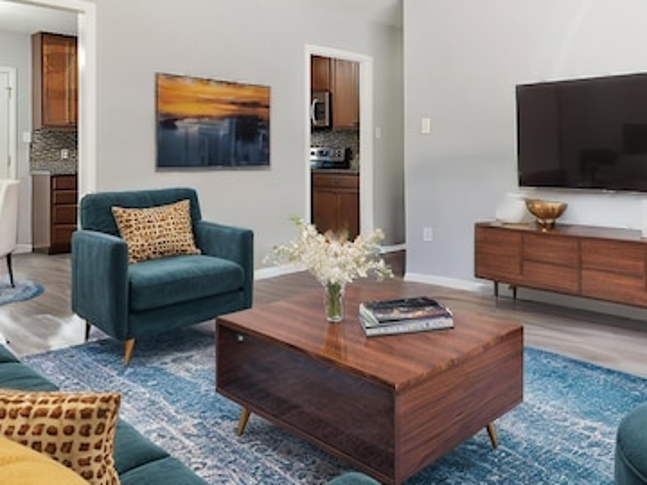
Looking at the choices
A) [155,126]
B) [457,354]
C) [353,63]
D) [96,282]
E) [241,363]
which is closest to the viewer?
[457,354]

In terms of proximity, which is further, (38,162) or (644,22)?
(38,162)

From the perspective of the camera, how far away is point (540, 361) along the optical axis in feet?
9.92

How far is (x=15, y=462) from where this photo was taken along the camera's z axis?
2.38 ft

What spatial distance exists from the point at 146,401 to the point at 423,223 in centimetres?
297

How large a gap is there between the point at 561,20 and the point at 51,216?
18.7 ft

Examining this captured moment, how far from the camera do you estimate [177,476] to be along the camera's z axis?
4.38 feet

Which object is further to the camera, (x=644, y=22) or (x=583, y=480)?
(x=644, y=22)

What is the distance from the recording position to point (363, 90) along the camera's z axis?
19.9 feet

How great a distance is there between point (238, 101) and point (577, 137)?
2854 mm

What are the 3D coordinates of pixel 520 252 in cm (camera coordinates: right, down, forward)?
(136, 7, 386)

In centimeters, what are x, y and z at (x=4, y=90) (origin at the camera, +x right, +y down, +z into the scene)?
(-362, -178, 703)

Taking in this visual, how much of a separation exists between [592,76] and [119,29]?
11.3 ft

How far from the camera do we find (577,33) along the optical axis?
3814 mm

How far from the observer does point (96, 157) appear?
172 inches

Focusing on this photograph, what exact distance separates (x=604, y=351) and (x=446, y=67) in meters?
2.67

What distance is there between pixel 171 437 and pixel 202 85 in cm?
319

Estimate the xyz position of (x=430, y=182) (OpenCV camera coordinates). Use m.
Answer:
(0.95, -0.53, 4.96)

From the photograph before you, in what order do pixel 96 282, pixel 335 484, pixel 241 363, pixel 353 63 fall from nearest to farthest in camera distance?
pixel 335 484
pixel 241 363
pixel 96 282
pixel 353 63

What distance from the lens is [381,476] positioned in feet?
5.86

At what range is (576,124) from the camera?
3803 mm

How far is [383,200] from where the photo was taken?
6.39 meters

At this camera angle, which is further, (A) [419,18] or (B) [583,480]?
(A) [419,18]
